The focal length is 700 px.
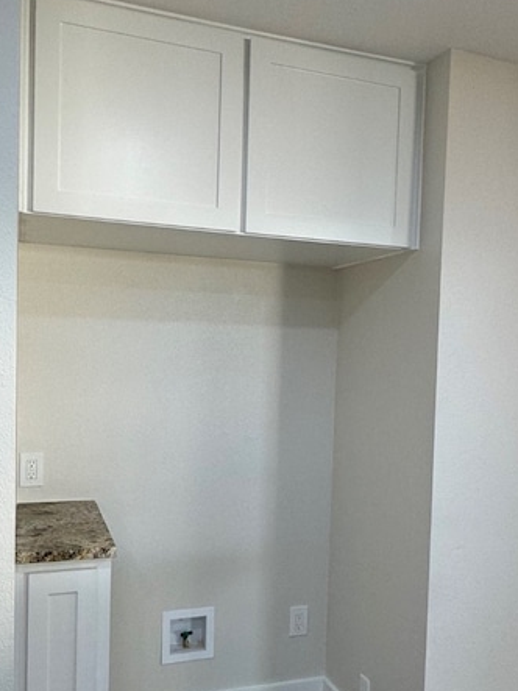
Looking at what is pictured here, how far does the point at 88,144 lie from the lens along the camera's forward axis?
1992 millimetres

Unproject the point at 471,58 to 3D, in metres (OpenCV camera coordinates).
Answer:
(0.66, -0.88, 2.20)

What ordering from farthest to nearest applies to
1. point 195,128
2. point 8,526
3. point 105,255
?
1. point 105,255
2. point 195,128
3. point 8,526

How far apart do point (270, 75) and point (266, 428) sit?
1281 mm

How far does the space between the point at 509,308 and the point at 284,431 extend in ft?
3.30

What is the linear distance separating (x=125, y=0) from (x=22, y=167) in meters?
0.54

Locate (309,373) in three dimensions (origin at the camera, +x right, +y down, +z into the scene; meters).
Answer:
(0.21, 0.12, 2.83)

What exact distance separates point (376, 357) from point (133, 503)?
1.04 meters

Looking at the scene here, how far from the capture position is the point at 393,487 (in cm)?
237

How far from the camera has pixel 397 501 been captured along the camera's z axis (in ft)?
7.71

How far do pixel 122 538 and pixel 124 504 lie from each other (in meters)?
0.13

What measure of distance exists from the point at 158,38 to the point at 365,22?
23.2 inches

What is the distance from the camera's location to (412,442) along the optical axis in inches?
89.5

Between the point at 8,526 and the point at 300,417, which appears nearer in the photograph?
the point at 8,526

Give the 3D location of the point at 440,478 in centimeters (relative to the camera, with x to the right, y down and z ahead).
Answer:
(57, 42, 216)

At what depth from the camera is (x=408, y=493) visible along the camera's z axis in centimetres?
229

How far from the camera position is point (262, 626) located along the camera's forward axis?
2.76 meters

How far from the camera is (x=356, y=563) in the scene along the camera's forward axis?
2.61 m

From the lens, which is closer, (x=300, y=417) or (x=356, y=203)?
(x=356, y=203)

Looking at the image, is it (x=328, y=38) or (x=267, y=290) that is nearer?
(x=328, y=38)

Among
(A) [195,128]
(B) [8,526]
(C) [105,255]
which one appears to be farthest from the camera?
(C) [105,255]

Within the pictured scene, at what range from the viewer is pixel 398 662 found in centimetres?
230

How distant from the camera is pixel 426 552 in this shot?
2167 mm
